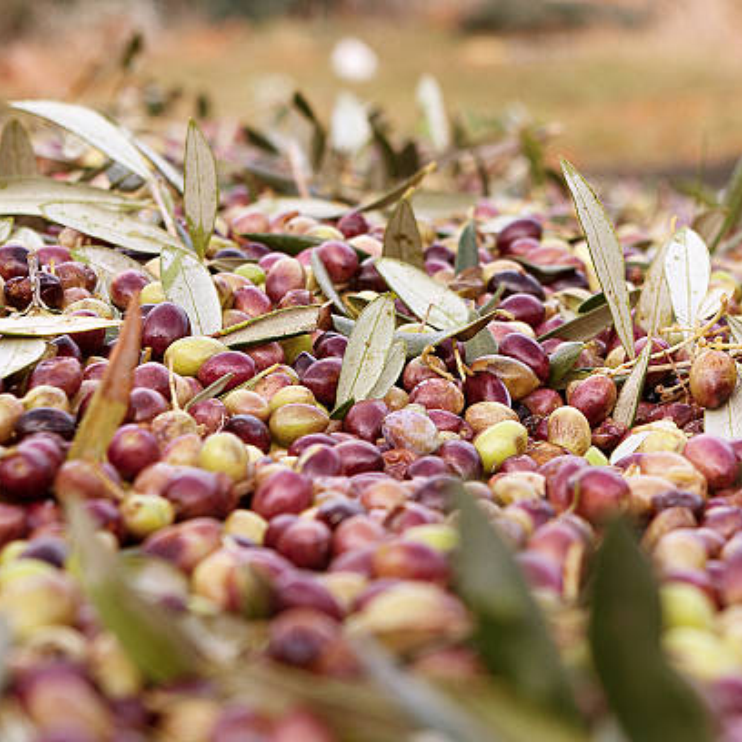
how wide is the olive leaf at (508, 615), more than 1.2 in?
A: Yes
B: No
B
